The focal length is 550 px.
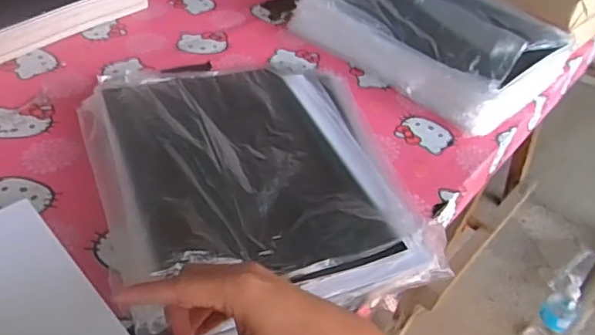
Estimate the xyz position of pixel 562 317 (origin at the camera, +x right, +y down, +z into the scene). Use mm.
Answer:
(727, 410, 1534)

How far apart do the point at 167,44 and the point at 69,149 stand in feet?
0.976

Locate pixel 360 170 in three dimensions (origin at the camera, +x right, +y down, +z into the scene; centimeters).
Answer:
(7.9, 0.4, 68.6)

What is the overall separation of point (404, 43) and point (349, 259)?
42.1cm

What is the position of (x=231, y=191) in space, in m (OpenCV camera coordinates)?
(-0.075, 0.026, 0.631)

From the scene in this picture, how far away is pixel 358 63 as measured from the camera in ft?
3.057

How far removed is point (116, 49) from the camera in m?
0.919

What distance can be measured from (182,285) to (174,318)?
3.6 centimetres

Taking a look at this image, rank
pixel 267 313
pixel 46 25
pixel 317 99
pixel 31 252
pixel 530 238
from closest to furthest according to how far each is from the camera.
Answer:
pixel 267 313
pixel 31 252
pixel 317 99
pixel 46 25
pixel 530 238

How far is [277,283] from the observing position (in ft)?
1.227

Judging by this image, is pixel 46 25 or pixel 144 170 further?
pixel 46 25

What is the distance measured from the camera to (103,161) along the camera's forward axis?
26.41 inches

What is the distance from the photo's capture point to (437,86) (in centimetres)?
84.2

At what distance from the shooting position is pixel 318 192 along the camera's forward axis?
0.659 meters

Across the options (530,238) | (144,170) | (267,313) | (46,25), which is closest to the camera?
(267,313)

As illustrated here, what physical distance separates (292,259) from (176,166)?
0.176 metres

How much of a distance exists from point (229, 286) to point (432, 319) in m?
1.368

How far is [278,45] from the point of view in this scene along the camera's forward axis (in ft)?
3.192

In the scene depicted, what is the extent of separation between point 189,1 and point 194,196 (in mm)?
583

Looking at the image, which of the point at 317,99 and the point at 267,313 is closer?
the point at 267,313

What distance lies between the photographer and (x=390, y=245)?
1.948 feet

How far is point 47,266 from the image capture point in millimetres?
551

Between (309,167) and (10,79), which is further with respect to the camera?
(10,79)
